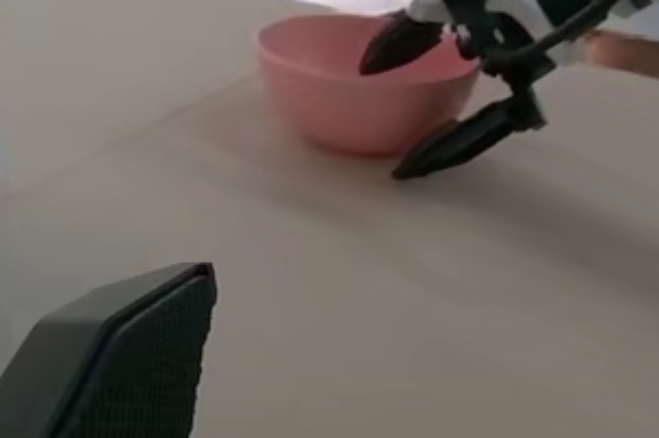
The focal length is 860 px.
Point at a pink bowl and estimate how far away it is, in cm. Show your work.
Pixel: (313, 81)
Edge pixels: (267, 85), (473, 85)
Size in the image = 473 - 267 = 206 px
Actual size ~ 11.3 cm
Depth = focal length * actual size / size in the image = 860 * 11.3 / 206 = 47.2 cm
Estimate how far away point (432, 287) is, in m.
0.37
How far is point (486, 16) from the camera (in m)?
0.41
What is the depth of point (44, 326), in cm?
7.8
